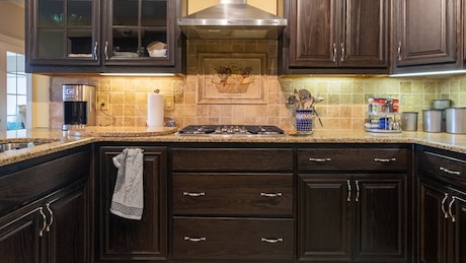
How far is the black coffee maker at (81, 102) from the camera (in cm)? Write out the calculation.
Edge pixels: (79, 83), (79, 125)
Real size ≈ 31.0 cm
Apparent size = 125 − 83 = 42 px
Focal length ≈ 340 px
Depth = focal length × real size ÷ apparent size = 340 × 31.0 ÷ 42 = 251.0 cm
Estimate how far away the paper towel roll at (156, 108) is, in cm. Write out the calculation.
Edge pixels: (156, 93), (155, 127)
Real size ≈ 27.6 cm
Apparent size = √((156 − 155)² + (127 − 93)²) = 34 px
Depth = focal length × real size ÷ apparent size = 340 × 27.6 ÷ 34 = 276.0 cm
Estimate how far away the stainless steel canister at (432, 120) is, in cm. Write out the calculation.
Edge pixels: (432, 108), (432, 133)
Real size ≈ 18.8 cm
Apparent size = 133 − 108 = 25 px
Depth = focal length × real size ÷ apparent size = 340 × 18.8 ÷ 25 = 255.7 cm
